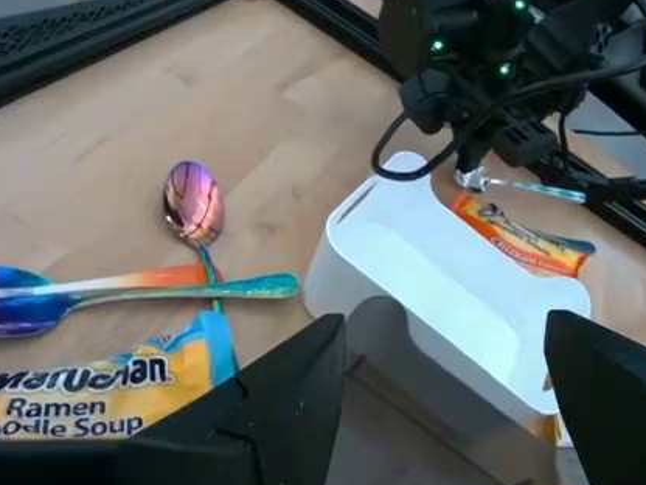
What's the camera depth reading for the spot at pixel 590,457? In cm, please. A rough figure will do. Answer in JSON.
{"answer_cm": 8}

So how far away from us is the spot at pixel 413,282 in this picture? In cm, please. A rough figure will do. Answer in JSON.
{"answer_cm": 42}

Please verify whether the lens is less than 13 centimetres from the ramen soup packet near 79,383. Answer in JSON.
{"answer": false}

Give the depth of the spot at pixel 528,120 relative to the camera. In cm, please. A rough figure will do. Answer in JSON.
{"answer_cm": 43}

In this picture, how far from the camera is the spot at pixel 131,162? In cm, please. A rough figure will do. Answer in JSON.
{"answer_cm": 40}

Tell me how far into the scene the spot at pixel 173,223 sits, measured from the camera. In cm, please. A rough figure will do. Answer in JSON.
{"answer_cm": 37}

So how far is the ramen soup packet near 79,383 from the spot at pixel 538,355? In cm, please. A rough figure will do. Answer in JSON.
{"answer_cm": 31}

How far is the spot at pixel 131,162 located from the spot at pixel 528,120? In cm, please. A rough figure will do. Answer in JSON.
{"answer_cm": 33}

